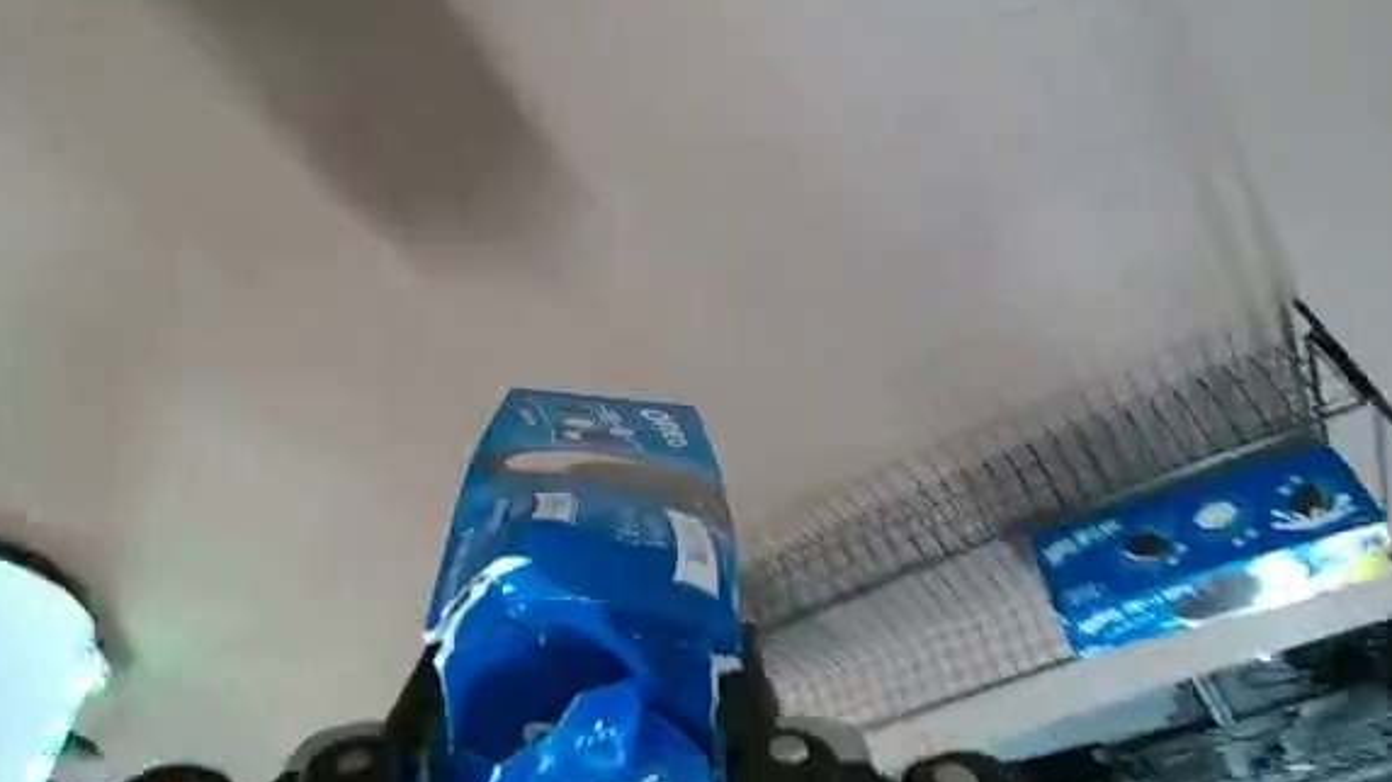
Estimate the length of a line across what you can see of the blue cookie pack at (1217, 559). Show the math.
Physical size ≈ 7.6 cm
Opposite edges: (1191, 483), (1236, 612)
Apparent size = √((1236 − 1191)² + (612 − 483)²) = 137 px
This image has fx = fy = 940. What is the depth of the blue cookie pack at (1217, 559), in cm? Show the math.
Depth = focal length × physical size / apparent size = 940 × 7.6 / 137 = 52.1 cm
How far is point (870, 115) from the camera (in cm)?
36.6
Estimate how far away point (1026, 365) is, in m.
0.477
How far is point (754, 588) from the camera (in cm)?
60.0
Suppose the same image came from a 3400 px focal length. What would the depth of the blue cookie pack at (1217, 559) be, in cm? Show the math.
Depth = focal length × physical size / apparent size = 3400 × 7.6 / 137 = 188.6 cm
